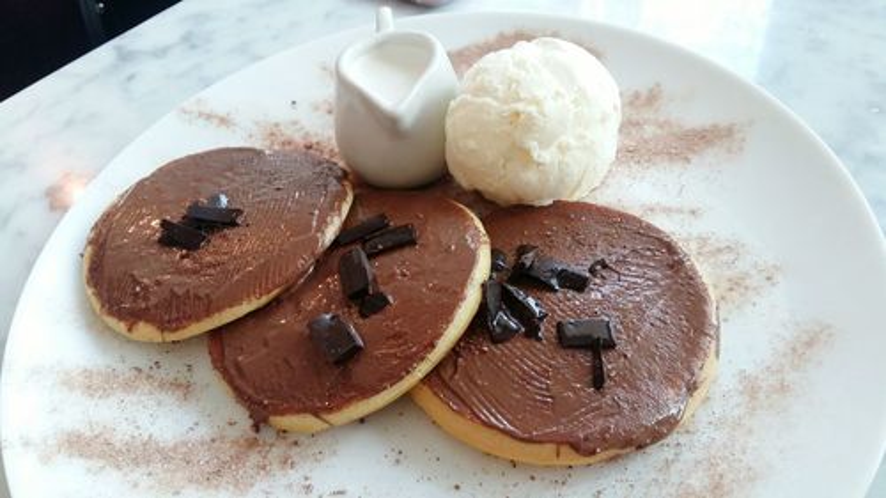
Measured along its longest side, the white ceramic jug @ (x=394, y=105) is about 0.06 m.
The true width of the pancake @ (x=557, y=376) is 0.09 m.
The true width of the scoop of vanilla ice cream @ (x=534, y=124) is 0.06 m.
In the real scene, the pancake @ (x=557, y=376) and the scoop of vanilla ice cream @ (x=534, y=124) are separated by 0.09 m, point to point.
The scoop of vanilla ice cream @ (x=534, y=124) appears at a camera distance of 0.46 m.
